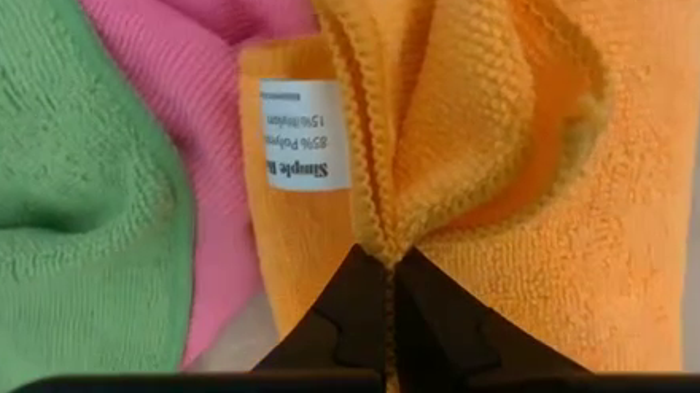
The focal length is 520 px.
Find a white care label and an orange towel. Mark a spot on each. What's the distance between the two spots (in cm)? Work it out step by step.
White care label: at (301, 102), depth ≈ 10.5 cm
Orange towel: at (509, 45), depth ≈ 10.0 cm
Difference in the image plane ≈ 4.2 cm
Depth difference = 10.5 − 10.0 = 0.5 cm
Straight-line distance = √(difference in the image plane² + depth difference²) = √(4.2² + 0.5²) = 4.2 cm
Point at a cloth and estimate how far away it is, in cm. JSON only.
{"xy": [18, 196], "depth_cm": 14.4}
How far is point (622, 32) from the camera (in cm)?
10.6
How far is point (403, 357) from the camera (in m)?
0.088
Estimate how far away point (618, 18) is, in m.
0.106
